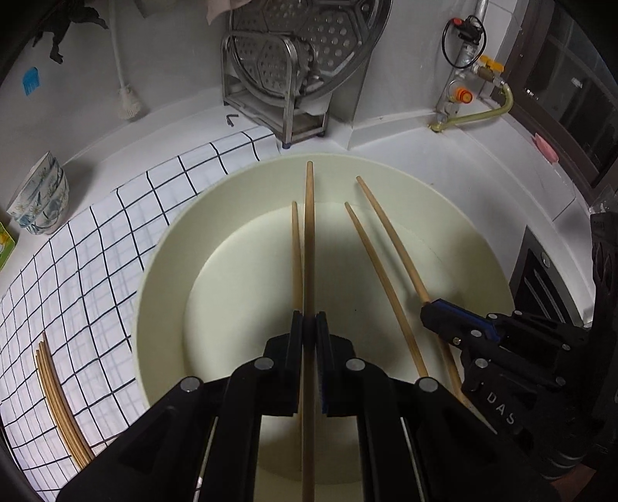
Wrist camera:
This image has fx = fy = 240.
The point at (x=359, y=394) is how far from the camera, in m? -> The range from the camera to the point at (x=359, y=394) is 0.07 meters.
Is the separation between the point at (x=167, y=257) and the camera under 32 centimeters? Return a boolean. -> True
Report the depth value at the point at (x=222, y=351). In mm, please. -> The point at (x=222, y=351) sits 161 millimeters from the camera.
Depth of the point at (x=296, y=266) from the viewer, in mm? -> The distance between the lens and the point at (x=296, y=266) is 200 millimeters.
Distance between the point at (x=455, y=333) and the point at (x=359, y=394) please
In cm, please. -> The distance separating the point at (x=455, y=333) and the point at (x=359, y=394) is roughly 9 centimeters.
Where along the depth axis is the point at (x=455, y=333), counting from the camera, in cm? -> The camera sees the point at (x=455, y=333) at a depth of 12 centimeters.
